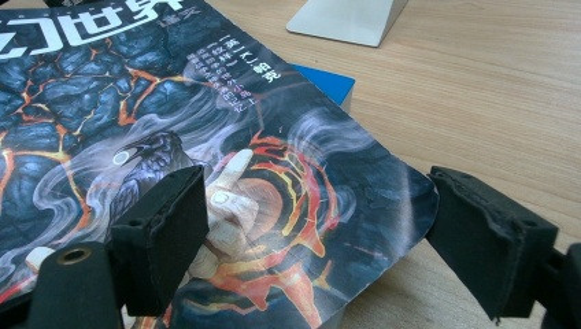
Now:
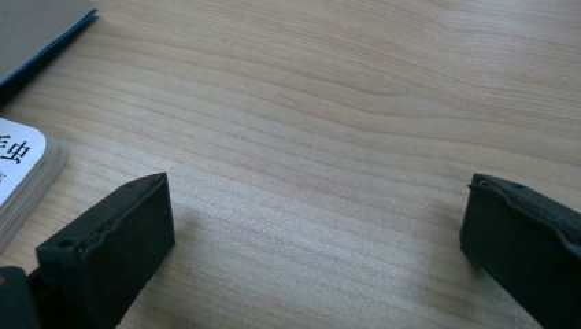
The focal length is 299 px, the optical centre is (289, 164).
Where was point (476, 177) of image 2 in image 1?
on the gripper
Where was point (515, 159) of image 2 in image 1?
out of view
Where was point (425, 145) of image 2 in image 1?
out of view
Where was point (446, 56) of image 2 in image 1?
out of view
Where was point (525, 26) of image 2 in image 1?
out of view
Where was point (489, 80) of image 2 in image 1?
out of view
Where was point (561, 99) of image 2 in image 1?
out of view
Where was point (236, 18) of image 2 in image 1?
[471, 134]
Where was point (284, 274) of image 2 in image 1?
out of view
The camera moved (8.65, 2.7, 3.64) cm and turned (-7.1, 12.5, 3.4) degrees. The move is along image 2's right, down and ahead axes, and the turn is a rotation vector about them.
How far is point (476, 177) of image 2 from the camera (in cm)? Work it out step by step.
Same point in image 1: it moves with the camera, so can't triangulate
Estimated depth ≈ 8.0 cm
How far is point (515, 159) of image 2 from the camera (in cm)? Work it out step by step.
Same point in image 1: out of view, so can't triangulate
Estimated depth ≈ 10.7 cm
